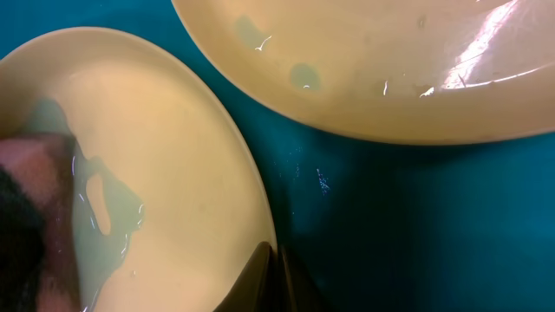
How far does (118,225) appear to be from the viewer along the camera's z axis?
0.131m

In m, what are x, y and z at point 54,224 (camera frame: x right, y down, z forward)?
(-0.110, 0.034, 0.138)

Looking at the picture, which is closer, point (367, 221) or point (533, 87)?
point (533, 87)

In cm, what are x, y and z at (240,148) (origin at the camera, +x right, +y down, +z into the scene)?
(-1.3, -0.2, 11.0)

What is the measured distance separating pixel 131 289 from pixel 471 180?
146mm

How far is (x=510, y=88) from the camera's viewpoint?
3.17 inches

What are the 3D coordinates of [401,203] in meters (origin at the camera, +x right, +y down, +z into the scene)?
(0.044, 0.017, 0.098)

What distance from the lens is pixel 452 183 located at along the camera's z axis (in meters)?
0.093

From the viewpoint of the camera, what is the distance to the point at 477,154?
0.298 feet

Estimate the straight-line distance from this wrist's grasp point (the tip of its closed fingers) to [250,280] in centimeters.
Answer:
3.0

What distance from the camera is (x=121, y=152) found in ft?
0.426

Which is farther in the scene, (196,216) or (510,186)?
(196,216)

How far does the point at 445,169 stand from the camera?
0.094m

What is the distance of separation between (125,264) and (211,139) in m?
0.073

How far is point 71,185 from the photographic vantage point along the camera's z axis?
5.52 inches

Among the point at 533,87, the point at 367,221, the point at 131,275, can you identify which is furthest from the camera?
the point at 131,275

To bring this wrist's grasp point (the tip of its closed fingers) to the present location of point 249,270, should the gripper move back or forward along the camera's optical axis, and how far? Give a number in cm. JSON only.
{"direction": "back", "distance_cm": 2.3}

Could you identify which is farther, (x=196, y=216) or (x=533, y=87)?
(x=196, y=216)

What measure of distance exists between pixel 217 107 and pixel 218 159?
0.068 ft

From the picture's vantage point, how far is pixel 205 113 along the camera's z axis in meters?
0.116

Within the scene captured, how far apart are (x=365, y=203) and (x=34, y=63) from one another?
0.533ft

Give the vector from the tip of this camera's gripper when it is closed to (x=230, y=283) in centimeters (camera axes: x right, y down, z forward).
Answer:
(-1.8, 1.7, 1.8)

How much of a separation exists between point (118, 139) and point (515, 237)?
15.8 centimetres

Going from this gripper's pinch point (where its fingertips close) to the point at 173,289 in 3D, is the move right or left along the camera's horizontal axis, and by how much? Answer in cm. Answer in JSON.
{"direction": "left", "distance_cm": 4.4}

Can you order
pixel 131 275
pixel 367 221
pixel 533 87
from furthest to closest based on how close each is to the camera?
pixel 131 275 → pixel 367 221 → pixel 533 87

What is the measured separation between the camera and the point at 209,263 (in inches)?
4.55

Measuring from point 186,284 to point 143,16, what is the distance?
12.5 centimetres
